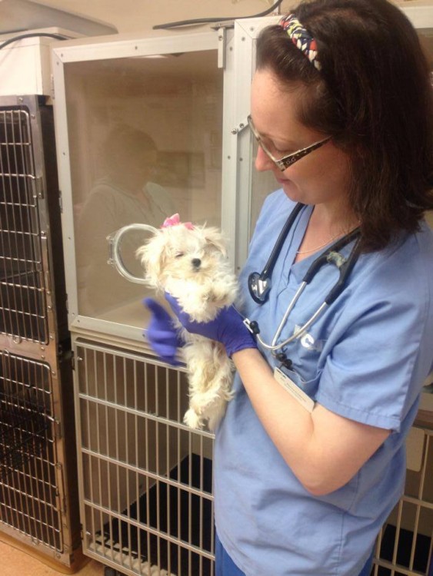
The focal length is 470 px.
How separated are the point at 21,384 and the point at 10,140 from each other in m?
0.80

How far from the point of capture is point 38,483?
5.44 feet

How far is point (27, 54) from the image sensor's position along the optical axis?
131 centimetres

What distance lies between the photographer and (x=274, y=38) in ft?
2.11

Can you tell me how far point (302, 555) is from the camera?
775 millimetres

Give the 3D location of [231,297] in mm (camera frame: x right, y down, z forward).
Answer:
(26, 17, 827)

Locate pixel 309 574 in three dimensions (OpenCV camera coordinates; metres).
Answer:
(0.15, 0.48, 0.78)

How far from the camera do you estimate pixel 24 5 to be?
142 cm

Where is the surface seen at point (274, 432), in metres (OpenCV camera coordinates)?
(0.09, 0.22, 0.71)

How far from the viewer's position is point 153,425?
1.72m

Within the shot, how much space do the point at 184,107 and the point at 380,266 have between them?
1.02 metres

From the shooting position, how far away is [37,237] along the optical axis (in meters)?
1.41

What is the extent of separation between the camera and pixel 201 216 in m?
1.60

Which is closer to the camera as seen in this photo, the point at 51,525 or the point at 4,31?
the point at 4,31

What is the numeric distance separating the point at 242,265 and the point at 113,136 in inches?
26.7

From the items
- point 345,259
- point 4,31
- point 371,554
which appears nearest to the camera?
point 345,259

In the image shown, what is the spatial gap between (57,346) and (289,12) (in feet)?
3.80

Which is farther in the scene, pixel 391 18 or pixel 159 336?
pixel 159 336

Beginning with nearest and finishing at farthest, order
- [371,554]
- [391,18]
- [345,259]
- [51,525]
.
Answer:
1. [391,18]
2. [345,259]
3. [371,554]
4. [51,525]

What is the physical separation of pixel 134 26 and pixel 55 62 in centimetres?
76

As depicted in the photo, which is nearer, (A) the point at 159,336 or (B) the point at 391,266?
(B) the point at 391,266

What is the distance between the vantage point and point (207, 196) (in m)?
1.56

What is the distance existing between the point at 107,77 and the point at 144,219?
1.44 ft
